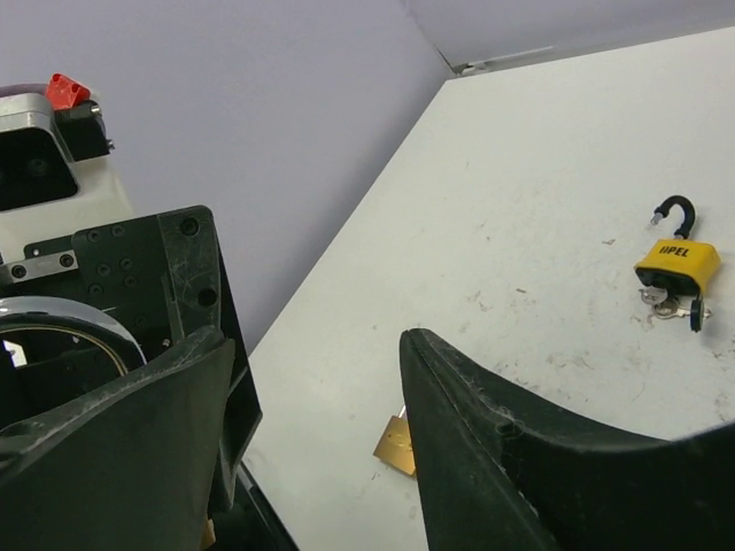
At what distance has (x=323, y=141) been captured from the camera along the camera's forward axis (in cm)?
84.0

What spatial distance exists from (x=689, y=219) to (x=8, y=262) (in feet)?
1.606

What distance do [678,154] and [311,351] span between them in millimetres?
479

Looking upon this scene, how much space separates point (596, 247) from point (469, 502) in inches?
18.16

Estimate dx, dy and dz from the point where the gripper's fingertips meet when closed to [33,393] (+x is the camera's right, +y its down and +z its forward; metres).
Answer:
(-0.125, 0.032, 0.050)

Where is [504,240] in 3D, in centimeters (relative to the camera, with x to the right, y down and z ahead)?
(15.5, -4.0, 58.2)

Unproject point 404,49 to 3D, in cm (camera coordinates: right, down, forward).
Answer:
(6.5, -39.9, 88.6)

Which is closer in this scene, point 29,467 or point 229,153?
point 29,467

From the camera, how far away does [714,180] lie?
0.458 metres

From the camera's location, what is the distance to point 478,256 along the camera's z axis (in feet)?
1.952

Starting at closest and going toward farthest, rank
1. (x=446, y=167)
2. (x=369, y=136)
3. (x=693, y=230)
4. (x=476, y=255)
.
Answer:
1. (x=693, y=230)
2. (x=476, y=255)
3. (x=446, y=167)
4. (x=369, y=136)

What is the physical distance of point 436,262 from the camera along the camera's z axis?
0.637 meters

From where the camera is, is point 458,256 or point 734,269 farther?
point 458,256

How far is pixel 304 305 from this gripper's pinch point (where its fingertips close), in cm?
64.0

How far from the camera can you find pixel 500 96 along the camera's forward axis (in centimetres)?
76.6

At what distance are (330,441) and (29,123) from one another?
0.470 meters

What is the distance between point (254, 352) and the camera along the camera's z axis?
80.0cm

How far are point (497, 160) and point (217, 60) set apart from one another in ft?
1.406

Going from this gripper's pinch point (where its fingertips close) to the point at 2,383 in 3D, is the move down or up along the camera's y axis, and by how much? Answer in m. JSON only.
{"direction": "down", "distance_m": 0.024}

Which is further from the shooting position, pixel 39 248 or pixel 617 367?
pixel 617 367

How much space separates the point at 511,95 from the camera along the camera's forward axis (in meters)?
0.747

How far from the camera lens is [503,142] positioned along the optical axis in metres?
0.693

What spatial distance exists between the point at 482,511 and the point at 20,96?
22.7 centimetres

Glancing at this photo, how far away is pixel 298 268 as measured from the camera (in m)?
0.864

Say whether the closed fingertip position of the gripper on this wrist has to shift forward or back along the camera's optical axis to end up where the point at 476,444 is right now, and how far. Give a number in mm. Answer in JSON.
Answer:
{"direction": "back", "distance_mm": 65}

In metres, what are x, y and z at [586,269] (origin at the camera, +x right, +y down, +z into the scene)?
(0.206, -0.006, 0.491)

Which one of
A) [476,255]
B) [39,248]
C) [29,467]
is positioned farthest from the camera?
[476,255]
